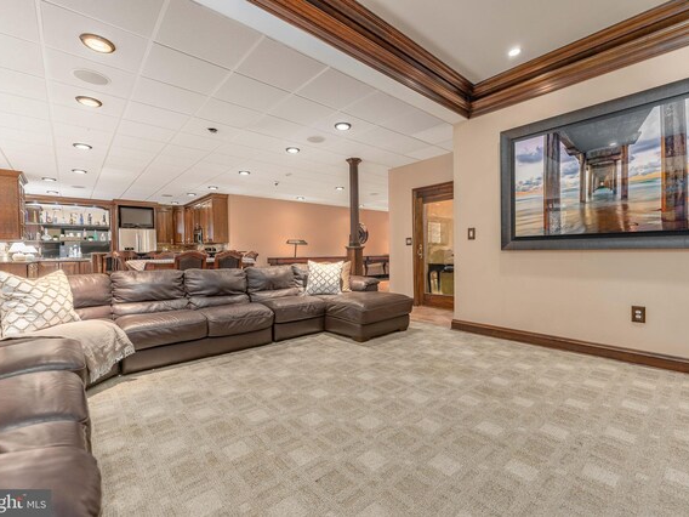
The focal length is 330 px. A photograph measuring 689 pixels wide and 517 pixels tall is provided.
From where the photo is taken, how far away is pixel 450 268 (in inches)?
226

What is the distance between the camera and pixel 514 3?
2.43 metres

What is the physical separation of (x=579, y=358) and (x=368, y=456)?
2.41 meters

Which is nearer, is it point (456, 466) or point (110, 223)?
point (456, 466)

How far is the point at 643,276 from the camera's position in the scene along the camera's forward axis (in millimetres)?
2733

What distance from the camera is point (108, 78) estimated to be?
3143 millimetres

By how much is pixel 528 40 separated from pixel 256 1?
7.64 ft

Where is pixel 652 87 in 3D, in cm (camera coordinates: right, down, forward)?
(253, -140, 264)

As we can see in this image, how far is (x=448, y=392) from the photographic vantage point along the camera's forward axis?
2.30 metres

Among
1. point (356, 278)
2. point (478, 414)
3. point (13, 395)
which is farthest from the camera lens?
point (356, 278)

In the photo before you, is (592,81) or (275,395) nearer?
(275,395)

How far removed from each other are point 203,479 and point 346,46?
2957 millimetres

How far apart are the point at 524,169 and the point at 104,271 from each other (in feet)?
24.0

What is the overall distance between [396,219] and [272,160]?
2471 millimetres

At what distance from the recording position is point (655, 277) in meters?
2.67

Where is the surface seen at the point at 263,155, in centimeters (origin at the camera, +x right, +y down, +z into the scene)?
(-134, -171, 560)

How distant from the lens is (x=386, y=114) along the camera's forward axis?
3.88 m

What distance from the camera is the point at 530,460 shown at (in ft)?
5.11

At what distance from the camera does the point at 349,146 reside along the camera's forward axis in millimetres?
5035

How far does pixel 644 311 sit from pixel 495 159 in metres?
2.03

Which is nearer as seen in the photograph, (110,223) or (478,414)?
(478,414)

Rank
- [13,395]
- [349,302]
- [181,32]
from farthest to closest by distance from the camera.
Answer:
1. [349,302]
2. [181,32]
3. [13,395]

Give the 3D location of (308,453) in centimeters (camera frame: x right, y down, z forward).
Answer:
(-18, 97, 167)
